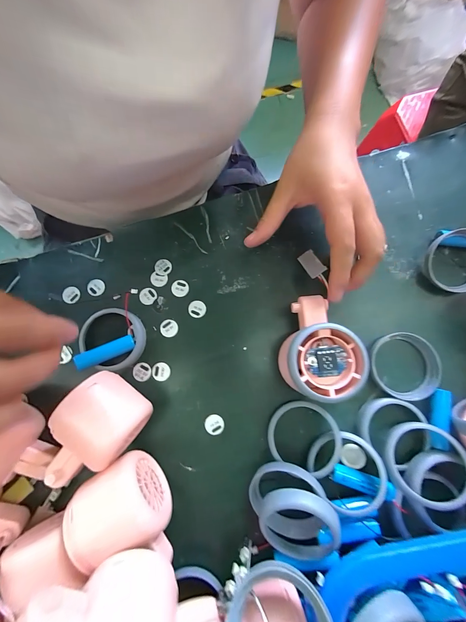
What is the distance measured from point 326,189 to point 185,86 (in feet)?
0.38

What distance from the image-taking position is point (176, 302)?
0.811 ft

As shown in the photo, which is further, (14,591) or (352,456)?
(352,456)

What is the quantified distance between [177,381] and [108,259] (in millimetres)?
142

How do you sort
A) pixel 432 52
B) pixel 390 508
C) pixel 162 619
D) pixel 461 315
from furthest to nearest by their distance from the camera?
pixel 432 52 → pixel 461 315 → pixel 390 508 → pixel 162 619

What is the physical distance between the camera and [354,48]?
0.23 metres

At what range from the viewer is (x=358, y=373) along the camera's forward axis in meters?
0.18

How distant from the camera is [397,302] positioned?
0.797 feet

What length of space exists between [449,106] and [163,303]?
2.200 ft

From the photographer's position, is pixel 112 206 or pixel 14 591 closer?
pixel 14 591

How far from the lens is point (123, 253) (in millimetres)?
257

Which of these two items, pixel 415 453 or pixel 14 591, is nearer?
pixel 14 591

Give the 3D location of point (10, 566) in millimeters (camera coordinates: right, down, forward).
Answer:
(-144, 165, 162)

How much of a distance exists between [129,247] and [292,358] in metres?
0.19

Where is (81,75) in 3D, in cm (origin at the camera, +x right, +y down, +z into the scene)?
(-8.0, -12.5, 13.4)

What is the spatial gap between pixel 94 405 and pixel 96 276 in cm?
12.9

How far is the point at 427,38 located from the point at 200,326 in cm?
173.9

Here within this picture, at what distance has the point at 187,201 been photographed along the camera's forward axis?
303 mm

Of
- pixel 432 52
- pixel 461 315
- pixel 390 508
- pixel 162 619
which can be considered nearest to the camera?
pixel 162 619

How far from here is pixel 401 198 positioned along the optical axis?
0.872ft

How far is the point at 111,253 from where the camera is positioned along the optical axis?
25.7 cm

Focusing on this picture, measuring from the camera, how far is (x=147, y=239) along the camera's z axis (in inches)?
10.25

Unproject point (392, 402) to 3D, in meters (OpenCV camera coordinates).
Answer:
(0.138, 0.079, 0.218)
